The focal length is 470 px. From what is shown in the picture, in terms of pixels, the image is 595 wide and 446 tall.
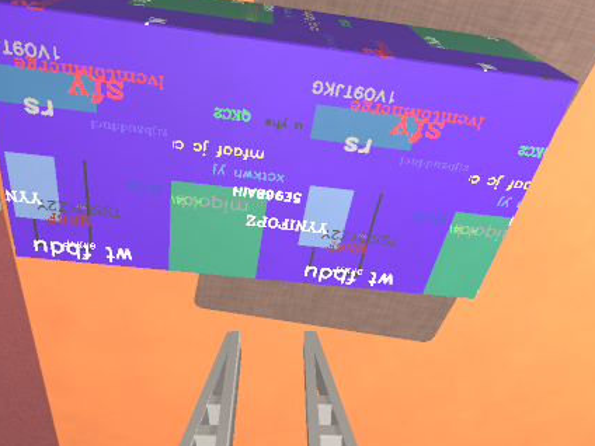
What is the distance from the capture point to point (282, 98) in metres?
0.203

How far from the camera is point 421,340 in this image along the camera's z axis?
1.372 ft

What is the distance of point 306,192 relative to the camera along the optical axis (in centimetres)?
23.3

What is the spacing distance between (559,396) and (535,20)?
1.202 ft

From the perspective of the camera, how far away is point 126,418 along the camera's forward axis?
464 millimetres

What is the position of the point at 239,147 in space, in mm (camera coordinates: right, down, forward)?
(-27, -35, 216)

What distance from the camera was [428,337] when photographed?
16.39 inches

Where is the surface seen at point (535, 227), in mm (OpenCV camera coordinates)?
(173, 2, 353)

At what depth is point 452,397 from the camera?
0.468 m

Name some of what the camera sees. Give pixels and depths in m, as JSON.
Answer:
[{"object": "box", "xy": [257, 136], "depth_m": 0.213}]

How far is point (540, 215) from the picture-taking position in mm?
347

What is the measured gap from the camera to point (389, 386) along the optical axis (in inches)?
17.87
